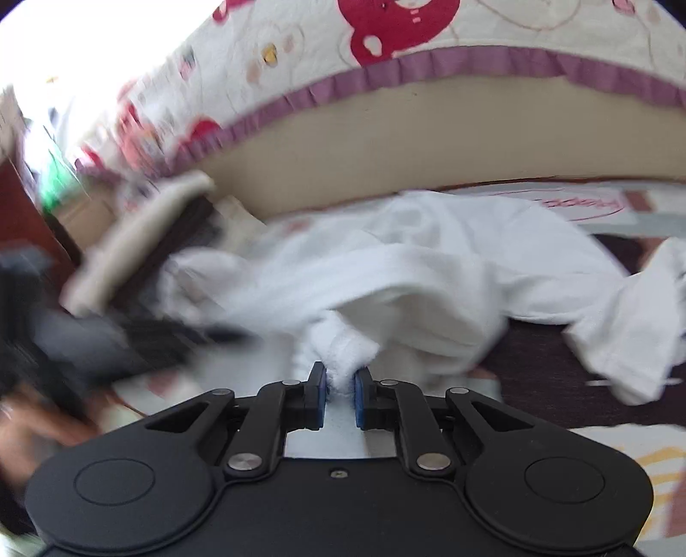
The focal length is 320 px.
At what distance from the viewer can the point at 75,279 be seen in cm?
58.1

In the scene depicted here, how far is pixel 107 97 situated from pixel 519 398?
1.58 m

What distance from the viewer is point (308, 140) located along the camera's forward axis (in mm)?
559

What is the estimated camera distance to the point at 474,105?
385 millimetres

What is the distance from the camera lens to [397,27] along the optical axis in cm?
33.7

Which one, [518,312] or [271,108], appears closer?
[518,312]

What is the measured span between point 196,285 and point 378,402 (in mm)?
449

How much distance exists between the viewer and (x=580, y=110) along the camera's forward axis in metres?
0.30

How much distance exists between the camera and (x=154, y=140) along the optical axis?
28.08 inches

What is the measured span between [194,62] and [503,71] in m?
0.65

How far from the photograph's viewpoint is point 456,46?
1.051ft

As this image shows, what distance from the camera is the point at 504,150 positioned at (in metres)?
0.41

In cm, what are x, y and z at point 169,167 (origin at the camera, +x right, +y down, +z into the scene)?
(-48.3, -36.4, 75.3)

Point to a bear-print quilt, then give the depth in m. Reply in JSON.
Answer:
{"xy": [428, 38], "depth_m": 0.330}

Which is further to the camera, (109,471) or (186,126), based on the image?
(186,126)

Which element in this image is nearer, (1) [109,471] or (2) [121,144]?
(1) [109,471]

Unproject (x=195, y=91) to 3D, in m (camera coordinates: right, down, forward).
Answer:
(-0.344, -0.484, 0.578)

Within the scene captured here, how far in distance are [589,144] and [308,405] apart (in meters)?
0.52
